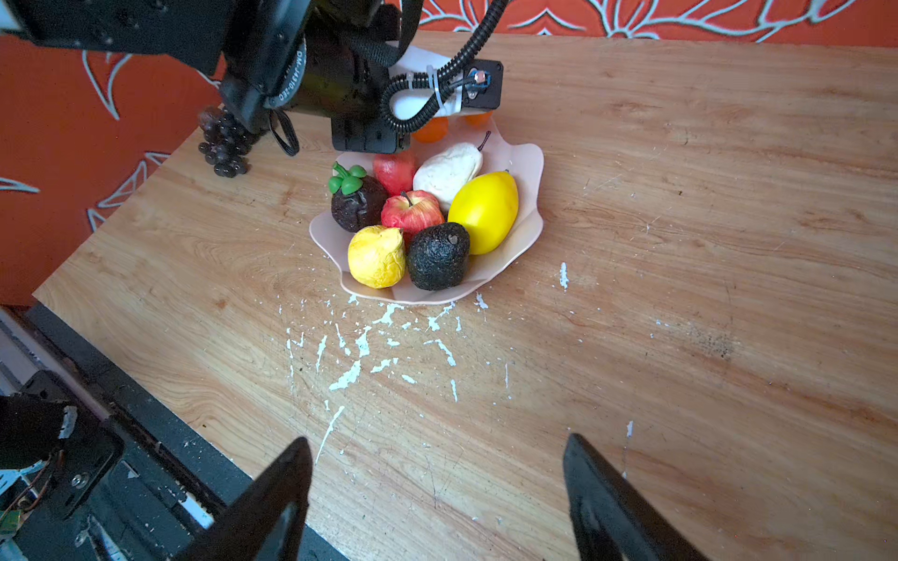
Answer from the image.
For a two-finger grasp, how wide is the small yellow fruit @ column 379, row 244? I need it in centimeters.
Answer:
5.1
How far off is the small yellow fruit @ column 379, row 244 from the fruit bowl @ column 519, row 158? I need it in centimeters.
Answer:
18.3
